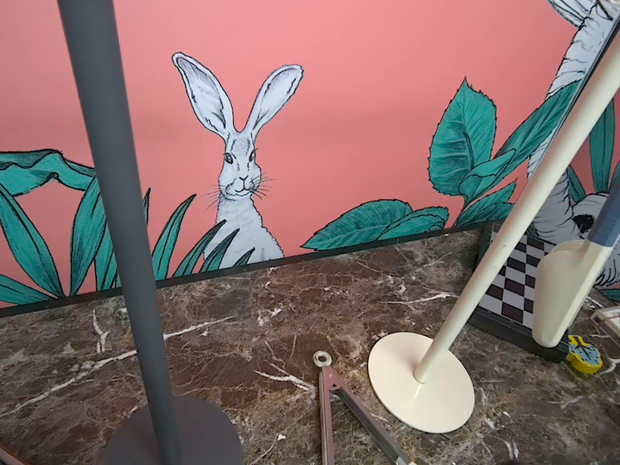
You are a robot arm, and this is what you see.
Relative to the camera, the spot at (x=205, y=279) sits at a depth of 57.9 centimetres.
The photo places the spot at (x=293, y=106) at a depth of 53.9 centimetres.
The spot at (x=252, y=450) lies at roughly 39.0 centimetres from the camera.
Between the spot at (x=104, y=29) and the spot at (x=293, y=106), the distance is 40.7 centimetres.
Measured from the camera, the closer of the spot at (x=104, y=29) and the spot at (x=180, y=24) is the spot at (x=104, y=29).
